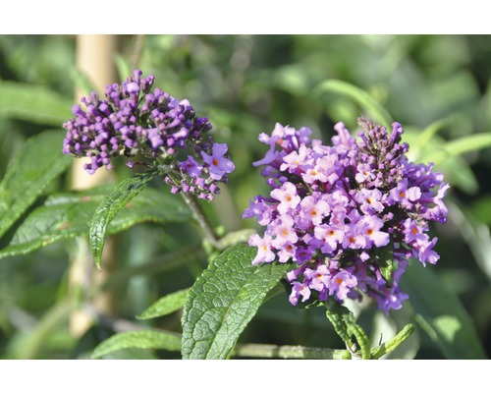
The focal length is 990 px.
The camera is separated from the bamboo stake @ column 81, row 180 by 17.2 inches.
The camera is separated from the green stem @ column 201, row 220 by 12.7 inches.
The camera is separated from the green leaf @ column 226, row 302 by 11.5 inches.
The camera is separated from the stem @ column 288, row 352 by 12.7 inches.
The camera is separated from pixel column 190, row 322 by 11.3 inches.
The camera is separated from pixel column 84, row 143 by 11.6 inches.
